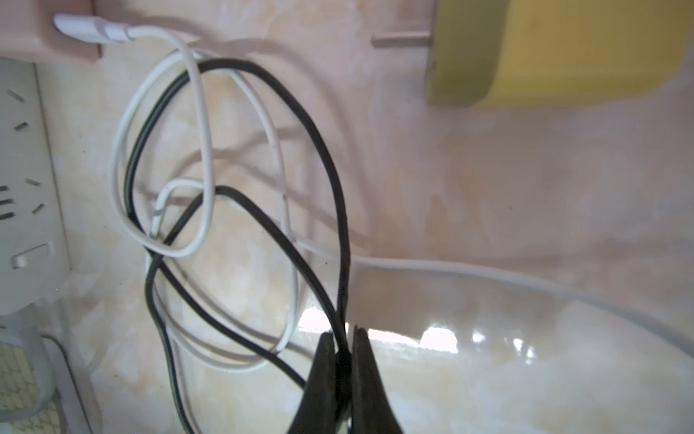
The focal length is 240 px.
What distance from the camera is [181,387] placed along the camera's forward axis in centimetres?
15.2

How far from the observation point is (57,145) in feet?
0.47

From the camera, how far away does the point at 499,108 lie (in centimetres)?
8.0

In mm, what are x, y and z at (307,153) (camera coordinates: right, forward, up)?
(-13, 102, 22)

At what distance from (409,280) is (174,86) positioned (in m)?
0.13

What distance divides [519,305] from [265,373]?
4.87 inches

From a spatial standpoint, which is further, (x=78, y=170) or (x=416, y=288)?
(x=78, y=170)

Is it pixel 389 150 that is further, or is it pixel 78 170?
pixel 78 170

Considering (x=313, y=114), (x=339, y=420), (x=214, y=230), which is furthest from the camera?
(x=214, y=230)

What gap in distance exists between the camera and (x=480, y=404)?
100 millimetres

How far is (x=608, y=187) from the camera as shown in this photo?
0.250ft

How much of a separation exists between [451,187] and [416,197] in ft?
0.04

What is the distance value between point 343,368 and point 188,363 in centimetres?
11.7

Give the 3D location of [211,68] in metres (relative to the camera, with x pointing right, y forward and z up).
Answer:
(-0.053, 0.102, 0.055)

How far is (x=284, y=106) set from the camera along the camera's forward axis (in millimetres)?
101

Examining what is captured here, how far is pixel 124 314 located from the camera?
15.5cm

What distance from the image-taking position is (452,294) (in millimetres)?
95
